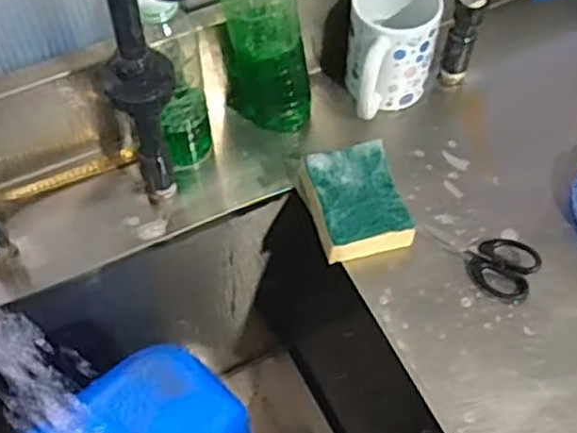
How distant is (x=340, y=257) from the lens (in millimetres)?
617

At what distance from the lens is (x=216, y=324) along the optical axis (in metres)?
0.800

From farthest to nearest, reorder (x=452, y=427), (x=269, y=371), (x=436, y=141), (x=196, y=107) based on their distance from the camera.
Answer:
(x=269, y=371)
(x=436, y=141)
(x=196, y=107)
(x=452, y=427)

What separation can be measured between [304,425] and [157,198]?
1.256 feet

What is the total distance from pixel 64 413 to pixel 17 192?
23.7 centimetres

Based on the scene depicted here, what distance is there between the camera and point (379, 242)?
621mm

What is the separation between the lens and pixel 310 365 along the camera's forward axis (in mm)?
940

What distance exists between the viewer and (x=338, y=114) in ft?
2.445

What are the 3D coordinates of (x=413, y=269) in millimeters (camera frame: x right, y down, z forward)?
(107, 45, 623)

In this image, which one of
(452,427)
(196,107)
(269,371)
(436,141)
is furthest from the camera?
(269,371)

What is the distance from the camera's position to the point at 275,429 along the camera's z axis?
0.898 metres

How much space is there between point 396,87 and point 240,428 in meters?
0.359

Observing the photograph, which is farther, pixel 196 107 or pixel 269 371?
pixel 269 371

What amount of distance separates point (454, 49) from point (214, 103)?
236 millimetres

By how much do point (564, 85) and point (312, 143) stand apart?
0.359 metres

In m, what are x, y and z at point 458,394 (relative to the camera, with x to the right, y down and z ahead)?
(0.135, 0.141, 0.568)

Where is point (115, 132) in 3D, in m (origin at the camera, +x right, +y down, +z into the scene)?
(-0.163, -0.078, 0.703)

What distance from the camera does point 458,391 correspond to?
0.569m

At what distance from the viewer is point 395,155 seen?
0.711 meters

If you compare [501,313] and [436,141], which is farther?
[436,141]

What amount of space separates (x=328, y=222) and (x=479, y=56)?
1.418 ft

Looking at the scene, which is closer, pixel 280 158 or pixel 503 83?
pixel 280 158

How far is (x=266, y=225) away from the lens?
2.289ft
